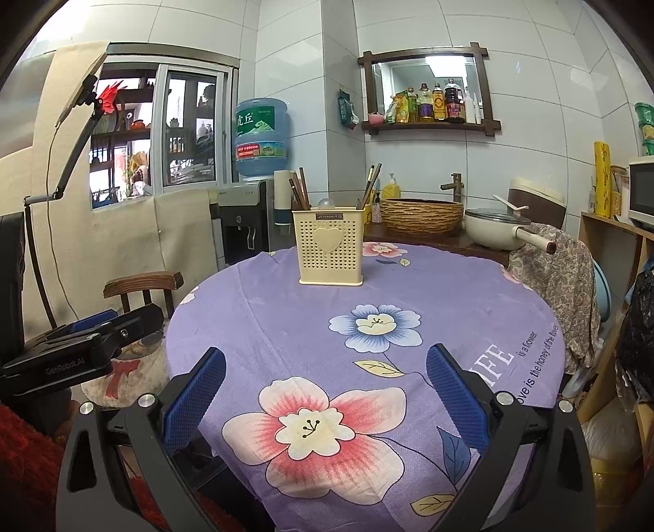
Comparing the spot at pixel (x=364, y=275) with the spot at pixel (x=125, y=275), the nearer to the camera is the spot at pixel (x=364, y=275).
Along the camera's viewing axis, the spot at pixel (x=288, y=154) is 46 inches out.
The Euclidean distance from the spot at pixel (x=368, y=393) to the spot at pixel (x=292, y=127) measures 49 inches.
